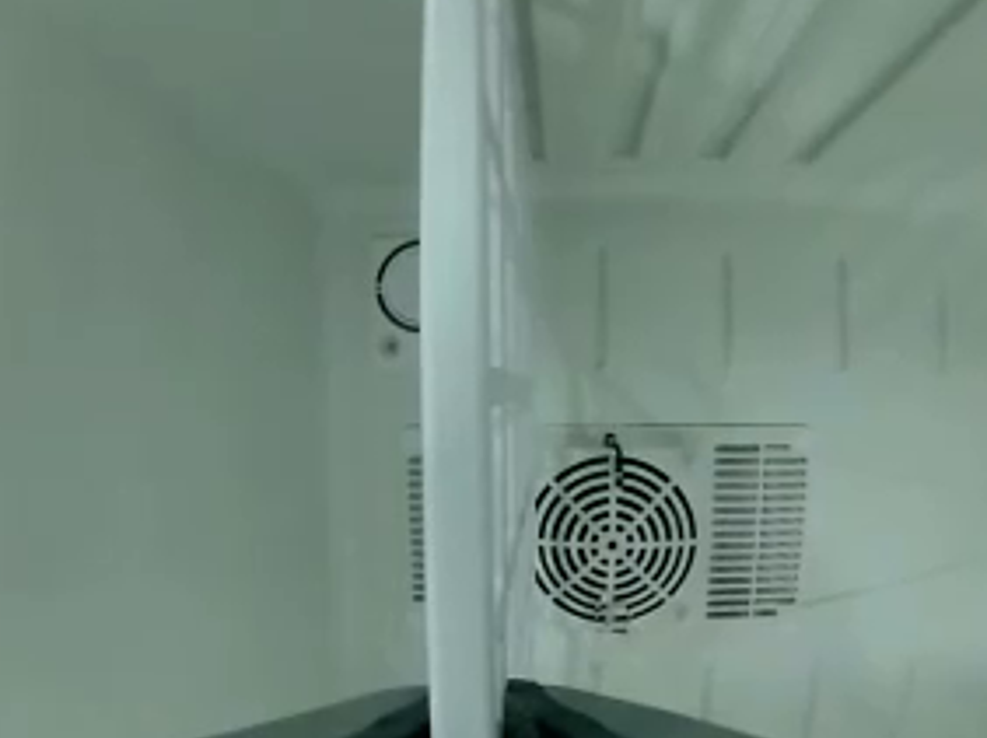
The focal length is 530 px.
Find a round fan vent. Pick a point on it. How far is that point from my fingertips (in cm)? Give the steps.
Where the fingertips would meet: at (451, 672), depth ≈ 10.7 cm
Round fan vent: at (610, 512), depth ≈ 24.5 cm
Ahead = object depth − fingertip depth = 24.5 − 10.7 = 13.8 cm
Right of the fingertips ≈ 6.7 cm
Down from the fingertips ≈ -1.1 cm
Straight-line distance = √(ahead² + right² + down²) = √(13.8² + 6.7² + (-1.1)²) = 15.4 cm
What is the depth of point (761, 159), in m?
0.208
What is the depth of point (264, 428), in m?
0.219
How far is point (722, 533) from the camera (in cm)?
24.1
